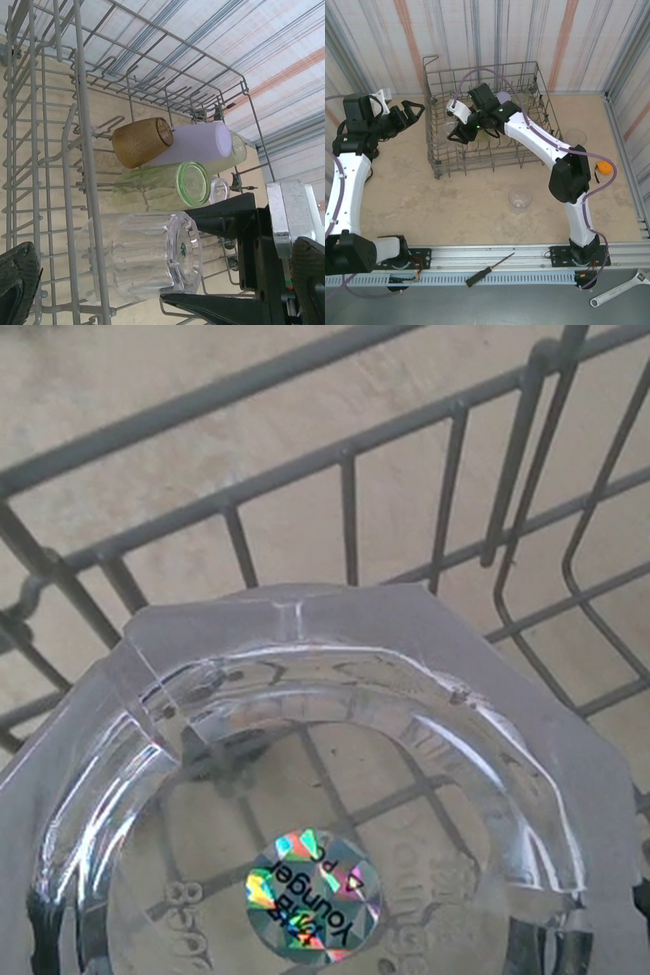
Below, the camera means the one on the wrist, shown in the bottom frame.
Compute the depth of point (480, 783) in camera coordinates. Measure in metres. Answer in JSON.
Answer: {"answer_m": 0.079}
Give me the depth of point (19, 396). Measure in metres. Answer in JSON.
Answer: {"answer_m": 0.396}
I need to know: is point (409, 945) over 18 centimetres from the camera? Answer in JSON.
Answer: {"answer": false}
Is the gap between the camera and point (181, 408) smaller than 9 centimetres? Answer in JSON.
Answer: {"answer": false}
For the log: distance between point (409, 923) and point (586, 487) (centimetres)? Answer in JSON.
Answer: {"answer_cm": 31.9}
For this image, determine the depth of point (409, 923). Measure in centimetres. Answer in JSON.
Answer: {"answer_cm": 7.9}
